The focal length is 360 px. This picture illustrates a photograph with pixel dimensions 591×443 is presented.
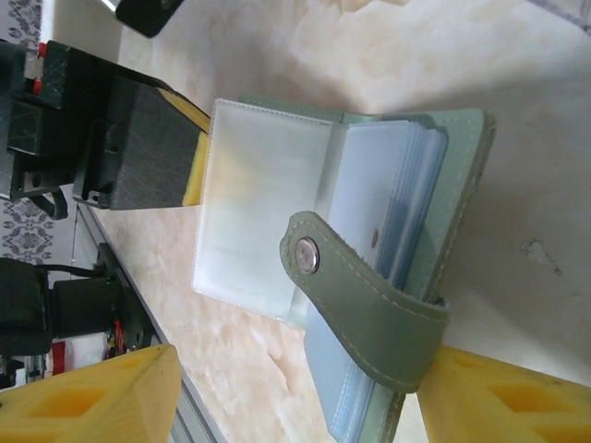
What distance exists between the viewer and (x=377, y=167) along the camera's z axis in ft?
0.364

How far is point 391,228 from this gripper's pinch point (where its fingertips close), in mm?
42

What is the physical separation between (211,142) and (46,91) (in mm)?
66

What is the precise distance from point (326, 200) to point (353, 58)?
6.6 cm

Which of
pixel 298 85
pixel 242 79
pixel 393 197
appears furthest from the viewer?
pixel 242 79

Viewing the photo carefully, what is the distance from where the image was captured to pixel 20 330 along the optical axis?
33.2cm

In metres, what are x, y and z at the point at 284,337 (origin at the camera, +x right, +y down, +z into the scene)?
(-0.006, 0.060, 0.196)

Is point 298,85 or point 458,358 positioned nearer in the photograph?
point 458,358

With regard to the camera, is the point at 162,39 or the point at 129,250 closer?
the point at 162,39

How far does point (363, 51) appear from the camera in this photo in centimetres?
15.7

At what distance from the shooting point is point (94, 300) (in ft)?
1.266

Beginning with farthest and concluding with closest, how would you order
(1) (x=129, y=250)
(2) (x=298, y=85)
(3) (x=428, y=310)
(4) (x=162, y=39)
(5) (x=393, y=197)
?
(1) (x=129, y=250) > (4) (x=162, y=39) > (2) (x=298, y=85) > (5) (x=393, y=197) > (3) (x=428, y=310)

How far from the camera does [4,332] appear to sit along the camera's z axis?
1.056 ft

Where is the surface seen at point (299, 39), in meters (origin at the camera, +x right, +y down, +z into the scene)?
(0.002, -0.097, 0.189)

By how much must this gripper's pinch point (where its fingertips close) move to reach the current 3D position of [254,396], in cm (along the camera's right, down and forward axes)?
(-2.5, 6.7, 12.4)

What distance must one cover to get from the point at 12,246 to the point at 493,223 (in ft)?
2.415

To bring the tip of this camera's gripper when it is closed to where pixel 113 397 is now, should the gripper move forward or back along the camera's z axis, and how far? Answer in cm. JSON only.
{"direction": "back", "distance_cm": 2.8}

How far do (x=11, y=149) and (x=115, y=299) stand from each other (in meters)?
0.293

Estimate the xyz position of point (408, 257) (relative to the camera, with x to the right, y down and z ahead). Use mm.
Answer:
(28, 8, 89)

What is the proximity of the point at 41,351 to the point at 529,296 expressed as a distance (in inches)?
16.36

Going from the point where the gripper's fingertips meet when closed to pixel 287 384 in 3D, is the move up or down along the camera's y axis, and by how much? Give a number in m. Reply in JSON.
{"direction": "down", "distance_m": 0.050}

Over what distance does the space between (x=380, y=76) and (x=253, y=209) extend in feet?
0.256

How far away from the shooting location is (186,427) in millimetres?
283

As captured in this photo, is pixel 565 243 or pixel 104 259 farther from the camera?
pixel 104 259

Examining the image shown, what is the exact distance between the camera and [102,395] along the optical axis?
0.067 meters

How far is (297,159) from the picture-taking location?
0.153m

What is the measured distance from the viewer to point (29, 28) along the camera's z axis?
516mm
